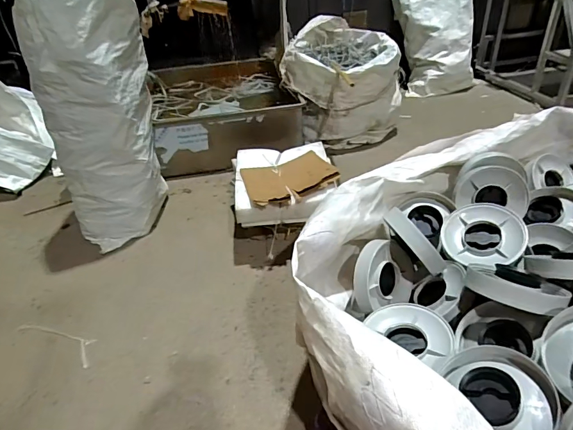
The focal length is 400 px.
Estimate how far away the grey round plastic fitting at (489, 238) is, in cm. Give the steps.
Opposite edges: (440, 235), (528, 234)
Real span ≈ 18.2 cm
Span in the image = √((528 - 440)² + (235 - 234)²) = 88 px
Depth = focal length · real span / span in the image = 400 · 18.2 / 88 = 82.7 cm
